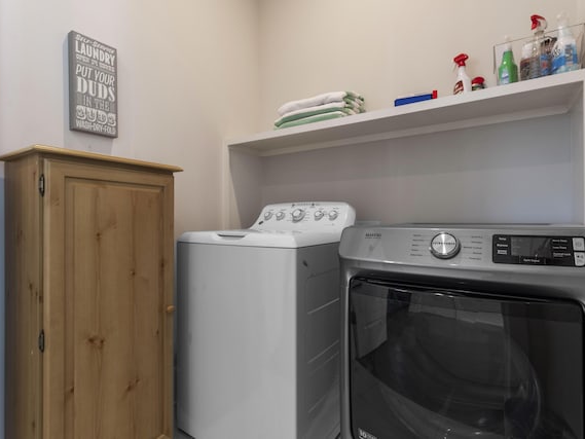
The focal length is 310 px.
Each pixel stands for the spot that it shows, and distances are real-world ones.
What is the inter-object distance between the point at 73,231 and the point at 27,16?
2.58 ft

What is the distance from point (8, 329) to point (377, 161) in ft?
5.44

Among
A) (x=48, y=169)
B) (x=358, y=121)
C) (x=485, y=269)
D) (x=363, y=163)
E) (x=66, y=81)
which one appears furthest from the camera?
(x=363, y=163)

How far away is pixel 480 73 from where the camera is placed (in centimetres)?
140

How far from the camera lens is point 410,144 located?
159 centimetres

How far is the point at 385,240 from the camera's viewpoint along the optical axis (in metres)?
0.86

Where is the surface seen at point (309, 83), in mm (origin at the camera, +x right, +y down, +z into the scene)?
(110, -830, 1919)

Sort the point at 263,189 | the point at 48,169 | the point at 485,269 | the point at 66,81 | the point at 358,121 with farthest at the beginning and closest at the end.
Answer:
1. the point at 263,189
2. the point at 358,121
3. the point at 66,81
4. the point at 48,169
5. the point at 485,269

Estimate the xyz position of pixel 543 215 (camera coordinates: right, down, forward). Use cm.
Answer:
(104, -2, 128)

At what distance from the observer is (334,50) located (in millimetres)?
1827

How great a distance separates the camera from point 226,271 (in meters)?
1.22

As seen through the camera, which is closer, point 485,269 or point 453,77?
point 485,269

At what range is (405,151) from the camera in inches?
63.3

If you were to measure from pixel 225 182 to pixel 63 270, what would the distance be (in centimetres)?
104

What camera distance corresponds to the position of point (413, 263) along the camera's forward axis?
0.79 meters

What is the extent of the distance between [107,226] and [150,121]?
25.7 inches

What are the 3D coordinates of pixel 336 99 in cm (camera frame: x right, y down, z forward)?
(22, -59, 155)

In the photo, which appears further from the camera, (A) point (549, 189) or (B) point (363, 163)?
(B) point (363, 163)

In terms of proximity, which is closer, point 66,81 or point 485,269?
point 485,269

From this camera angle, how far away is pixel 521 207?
1324mm

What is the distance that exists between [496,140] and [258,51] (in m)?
1.58

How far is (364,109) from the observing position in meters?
1.70

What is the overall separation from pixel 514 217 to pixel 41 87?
1.90m
